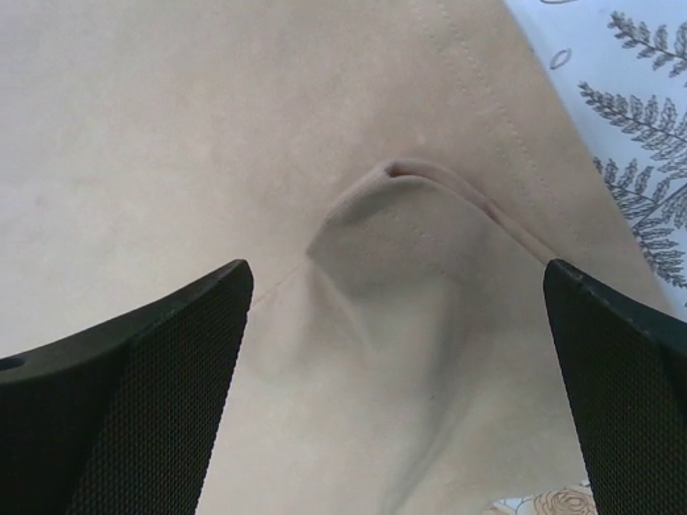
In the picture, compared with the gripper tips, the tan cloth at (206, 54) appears higher.
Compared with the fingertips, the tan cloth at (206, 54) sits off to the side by 63 millimeters left.
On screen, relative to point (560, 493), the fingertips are higher.
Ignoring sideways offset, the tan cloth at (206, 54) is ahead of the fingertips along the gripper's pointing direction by 65 millimeters.
